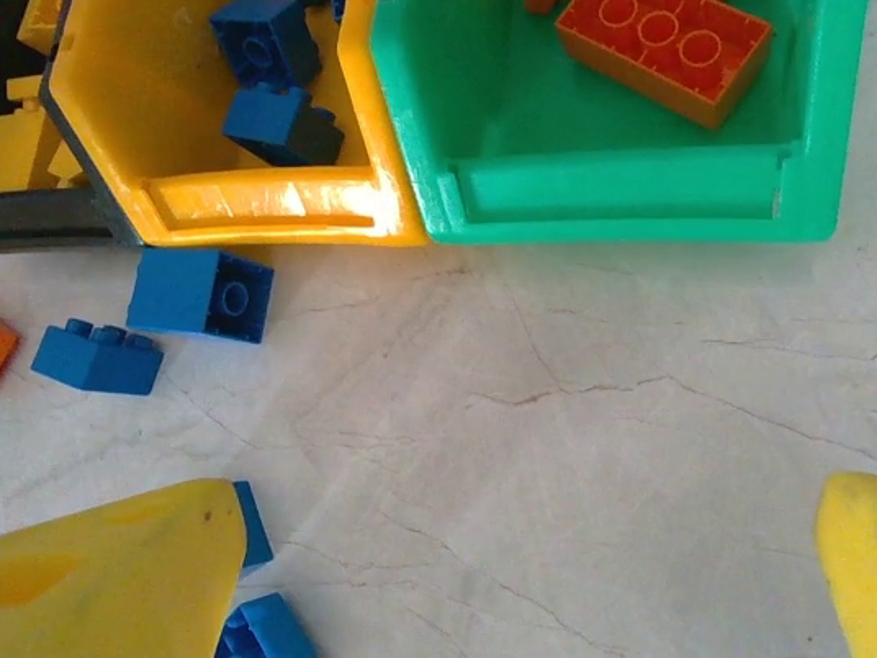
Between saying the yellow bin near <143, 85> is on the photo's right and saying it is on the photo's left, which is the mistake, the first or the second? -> the first
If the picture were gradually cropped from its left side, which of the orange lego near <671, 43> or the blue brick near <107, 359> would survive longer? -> the orange lego
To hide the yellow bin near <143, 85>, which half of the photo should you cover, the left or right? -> left
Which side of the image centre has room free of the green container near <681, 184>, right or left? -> left
